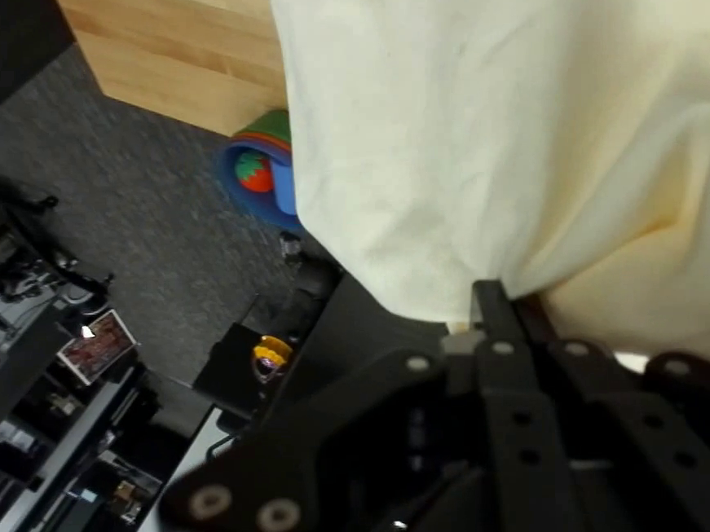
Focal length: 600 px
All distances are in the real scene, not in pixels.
How far is the point at <334, 314> to the point at <144, 187>? A rough figure will do.

around 1.3 m

Could you estimate how far the point at <220, 225> is from the camera? A rough figure will do.

around 3.1 m

Less than 1 m from the camera: is that where the point at <144, 187> is?

no

Work out how far the point at <301, 427> is from the camera's viewpoint. A rough figure will do.

around 0.1 m

Is the point at <334, 314> less than 6 m away from where the picture was taken?

yes

From the camera, how far is the point at <99, 389>? A rough figure will do.

around 5.2 m

please estimate depth for the point at <115, 412>
A rough figure will do.

around 5.3 m

